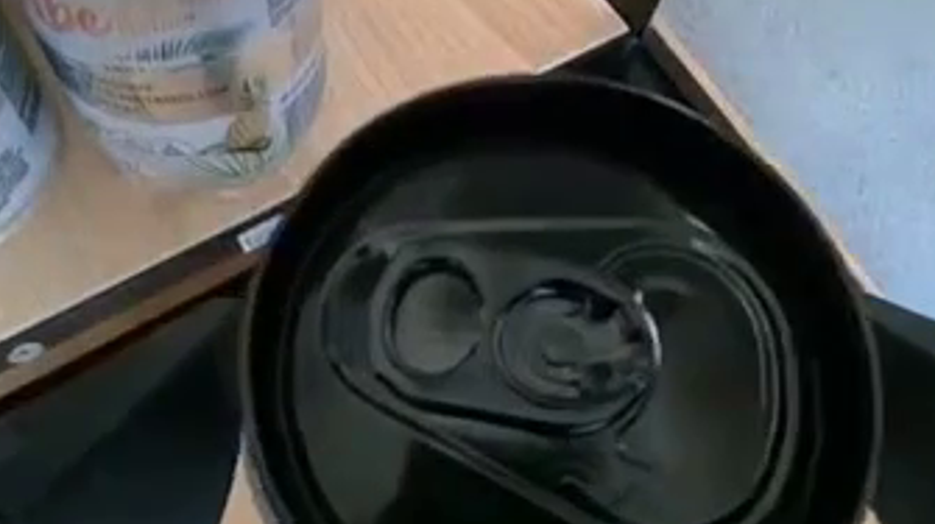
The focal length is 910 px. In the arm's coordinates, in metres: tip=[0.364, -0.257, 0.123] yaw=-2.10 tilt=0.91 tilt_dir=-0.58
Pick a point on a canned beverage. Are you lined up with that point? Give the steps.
Canned beverage: at (559, 366)
Where the gripper would land if lowered straight down: (527, 351)
Gap right in the image ≈ 0.001 m
Gap up in the image ≈ -0.006 m
Image right, in the arm's axes = (cos(yaw), sin(yaw)) = (cos(-2.10), sin(-2.10)) = (-0.505, -0.863)
Image up, in the arm's axes = (-sin(yaw), cos(yaw)) = (0.863, -0.505)
Move = gap right × image right + gap up × image up = 0.001 × (-0.505, -0.863) + (-0.006) × (0.863, -0.505) = (-0.006, 0.002) m
New position = tip + move = (0.364, -0.257) + (-0.006, 0.002) = (0.358, -0.255) m
Length of the move = √((-0.006)² + 0.002²) = 0.006 m
Lined up (within 0.02 m)? 0.006 < 0.02, so yes
